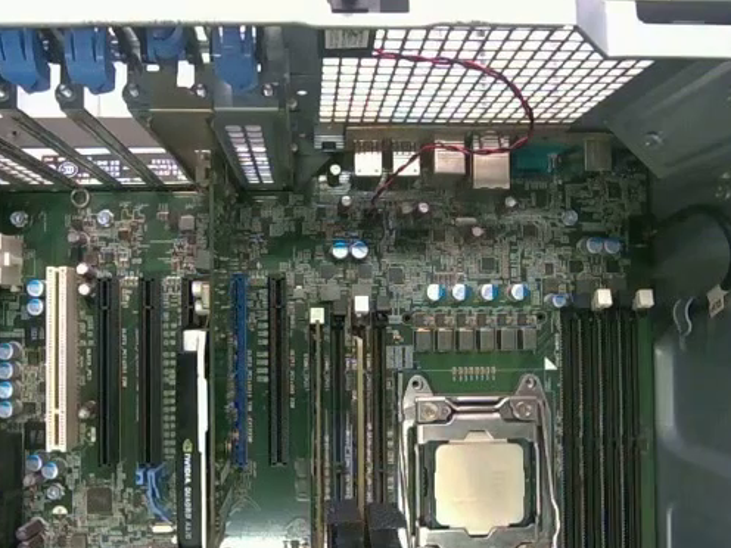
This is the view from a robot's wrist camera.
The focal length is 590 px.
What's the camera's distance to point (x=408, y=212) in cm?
28.3

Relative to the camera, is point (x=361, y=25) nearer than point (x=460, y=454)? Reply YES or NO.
YES

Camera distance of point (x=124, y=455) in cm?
26.9

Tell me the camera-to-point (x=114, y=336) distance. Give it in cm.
27.0

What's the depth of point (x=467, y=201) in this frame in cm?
29.6

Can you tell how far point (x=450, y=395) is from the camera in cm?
28.4

